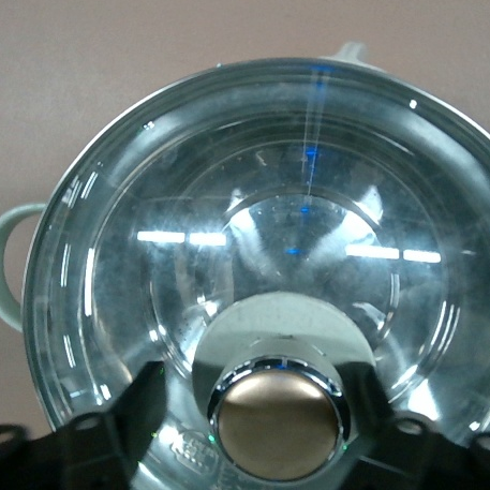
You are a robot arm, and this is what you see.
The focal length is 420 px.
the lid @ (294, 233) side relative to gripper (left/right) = right
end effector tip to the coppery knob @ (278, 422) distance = 3.9 centimetres
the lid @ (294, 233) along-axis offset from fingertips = 3.0 centimetres
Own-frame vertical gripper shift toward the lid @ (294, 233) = up
